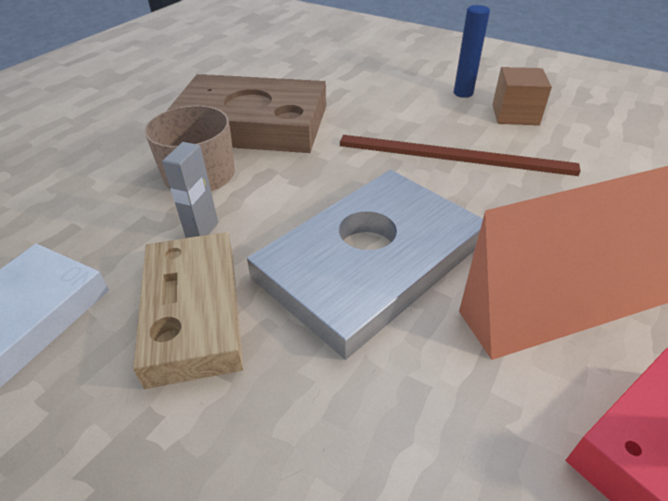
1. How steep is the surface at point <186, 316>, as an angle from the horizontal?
0°
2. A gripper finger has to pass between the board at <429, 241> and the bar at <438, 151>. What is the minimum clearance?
2.0 in
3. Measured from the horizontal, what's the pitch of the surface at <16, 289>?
0°
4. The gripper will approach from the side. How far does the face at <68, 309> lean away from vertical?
0°
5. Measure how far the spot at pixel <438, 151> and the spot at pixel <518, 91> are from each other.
3.6 in
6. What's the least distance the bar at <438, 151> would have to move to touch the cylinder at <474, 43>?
3.9 in
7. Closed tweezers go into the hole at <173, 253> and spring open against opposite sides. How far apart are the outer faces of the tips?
0.4 in
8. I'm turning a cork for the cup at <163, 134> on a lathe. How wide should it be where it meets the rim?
2.3 in
